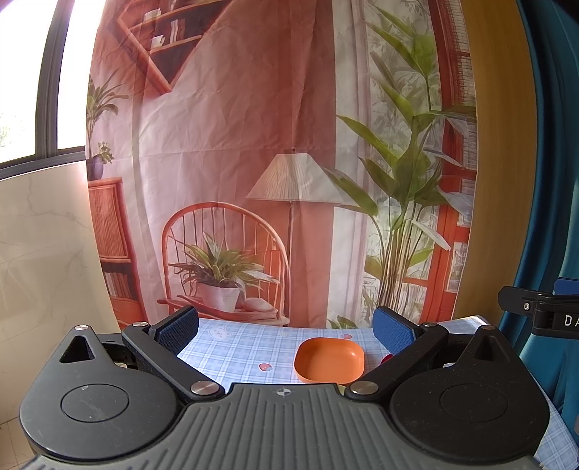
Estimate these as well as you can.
Give the pixel coordinates of the checked tablecloth. (x=232, y=351)
Give the depth of pixel (x=409, y=226) relative to the camera. (in centimetres) Tell me briefly. 61.9 cm or so.
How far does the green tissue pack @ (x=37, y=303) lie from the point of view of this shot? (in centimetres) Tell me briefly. I can't see the green tissue pack here.
